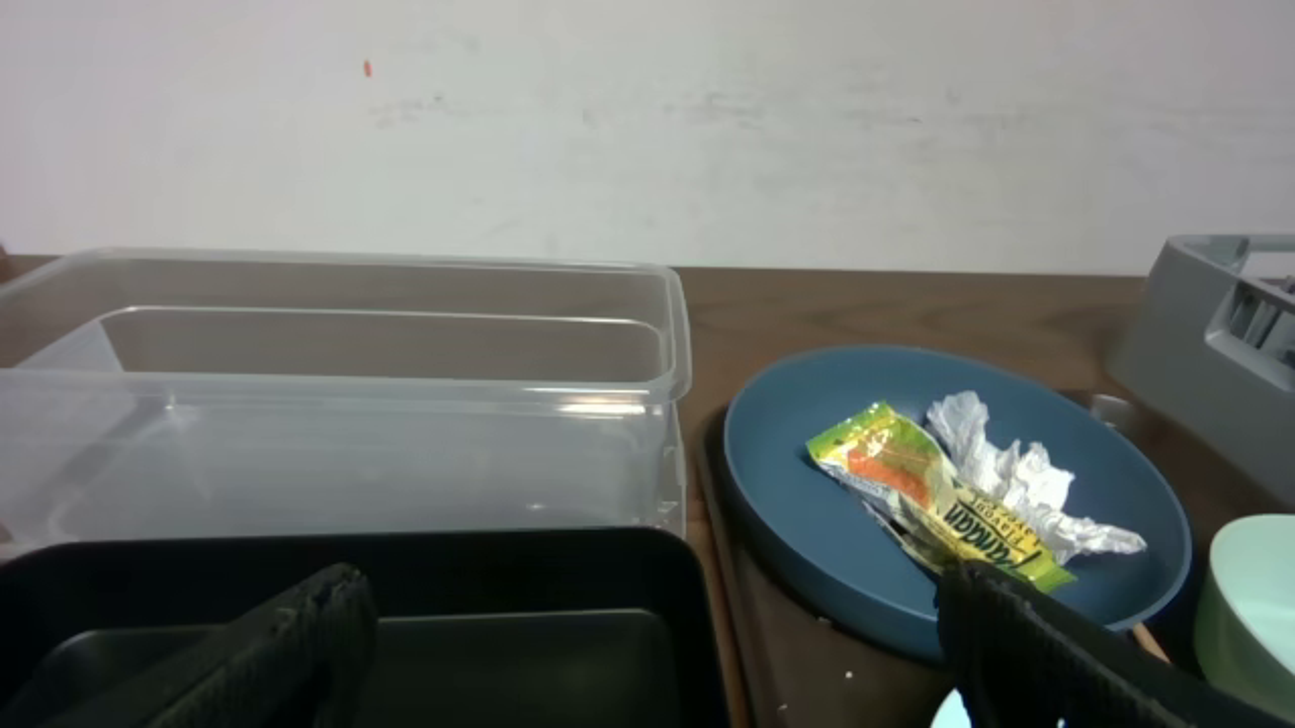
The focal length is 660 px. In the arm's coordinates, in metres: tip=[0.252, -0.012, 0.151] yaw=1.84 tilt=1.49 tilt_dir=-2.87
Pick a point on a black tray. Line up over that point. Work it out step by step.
Black tray: at (547, 623)
Going straight down, the gripper lands: below the picture
Gap right in the picture: about -0.035 m
Gap up in the picture: about 0.115 m
Picture right, in the arm's axes = (cos(yaw), sin(yaw)) = (cos(1.84), sin(1.84)) = (-0.266, 0.964)
Picture up, in the arm's axes = (-sin(yaw), cos(yaw)) = (-0.964, -0.266)
Move = gap right * picture right + gap up * picture up = -0.035 * (-0.266, 0.964) + 0.115 * (-0.964, -0.266) = (-0.102, -0.064) m
Goal = tip + move = (0.252, -0.012) + (-0.102, -0.064) = (0.150, -0.076) m
Distance to move = sqrt((-0.102)^2 + (-0.064)^2) = 0.120 m
Lined up already (within 0.02 m)? 0.120 >= 0.02, so no
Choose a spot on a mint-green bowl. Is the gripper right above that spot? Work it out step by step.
Mint-green bowl: at (1251, 585)
Going straight down, the gripper lands: below the picture
Gap right in the picture: about 0.269 m
Gap up in the picture: about 0.130 m
Picture right, in the arm's axes = (cos(yaw), sin(yaw)) = (cos(1.84), sin(1.84)) = (-0.266, 0.964)
Picture up, in the arm's axes = (-sin(yaw), cos(yaw)) = (-0.964, -0.266)
Move = gap right * picture right + gap up * picture up = 0.269 * (-0.266, 0.964) + 0.130 * (-0.964, -0.266) = (-0.197, 0.225) m
Goal = tip + move = (0.252, -0.012) + (-0.197, 0.225) = (0.055, 0.213) m
Distance to move = sqrt((-0.197)^2 + 0.225^2) = 0.299 m
Lined up (within 0.02 m)? 0.299 >= 0.02, so no
